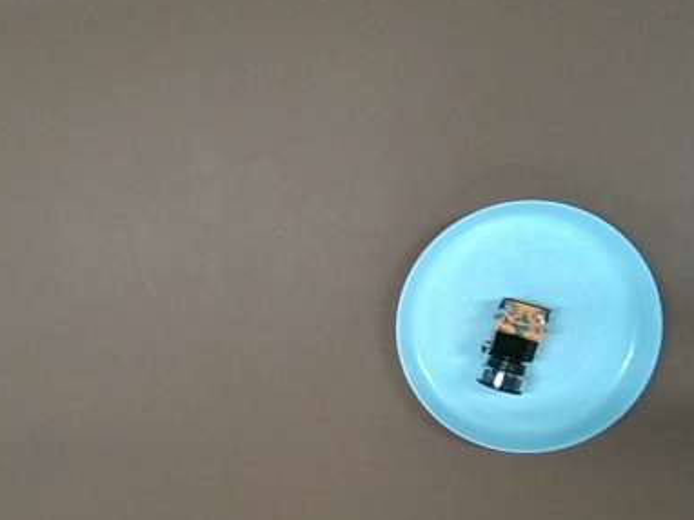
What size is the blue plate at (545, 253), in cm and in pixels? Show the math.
Actual size ≈ 18.6 cm
Edges: (396, 326), (662, 326)
Size in the image = 662 − 396 = 266 px
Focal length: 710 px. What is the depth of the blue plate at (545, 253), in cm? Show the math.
Distance from the camera = focal length × actual size ÷ size in the image = 710 × 18.6 ÷ 266 = 49.6 cm
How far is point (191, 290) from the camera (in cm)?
58.8
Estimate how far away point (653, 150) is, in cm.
49.8
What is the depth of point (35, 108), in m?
0.600
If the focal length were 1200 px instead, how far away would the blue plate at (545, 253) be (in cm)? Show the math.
Distance from the camera = focal length × actual size ÷ size in the image = 1200 × 18.6 ÷ 266 = 83.9 cm
